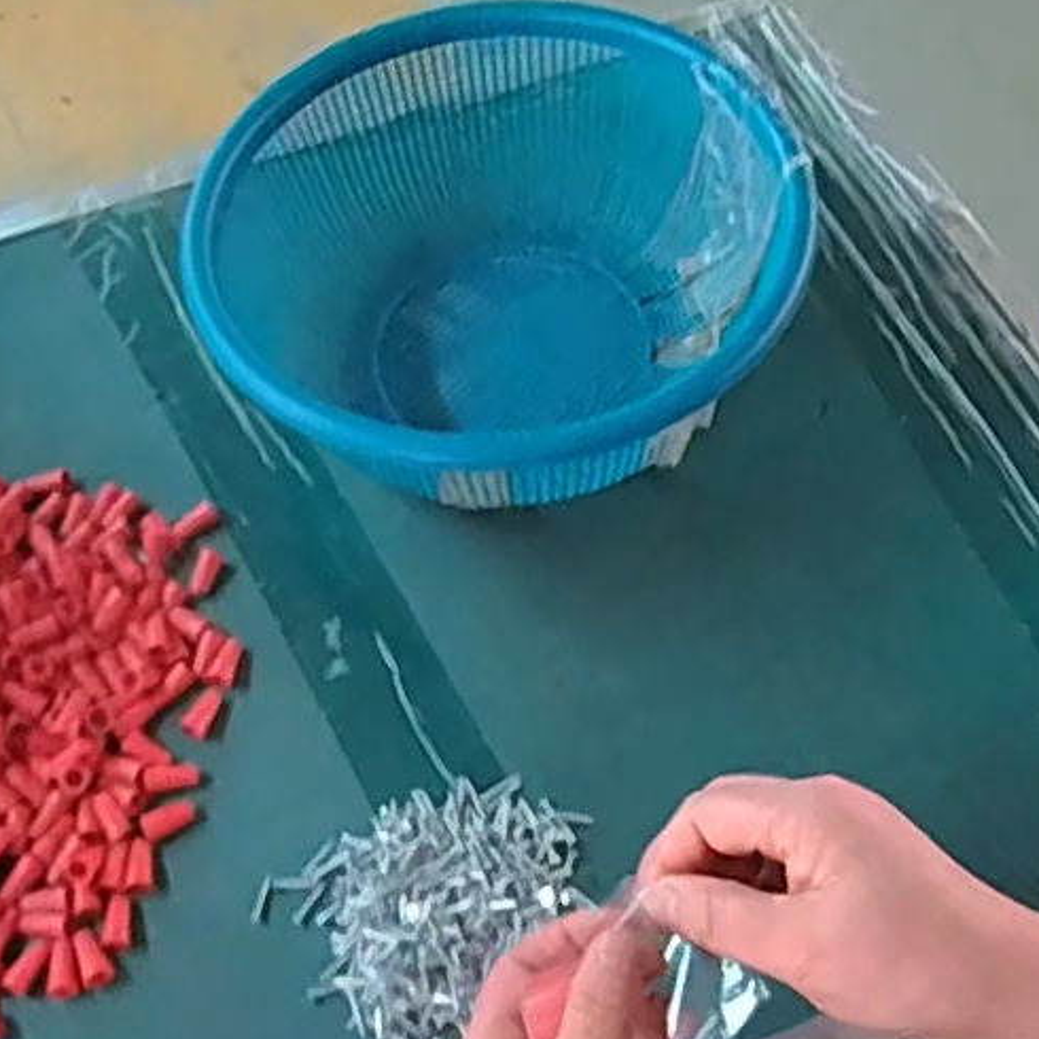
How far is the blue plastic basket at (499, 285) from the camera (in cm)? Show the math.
Opposite edges: (181, 245), (817, 245)
Physical span ≈ 32.3 cm
Span in the image = 817 − 181 = 636 px
Focal length ≈ 1200 px
Distance from the camera = focal length × physical span ÷ span in the image = 1200 × 32.3 ÷ 636 = 60.9 cm
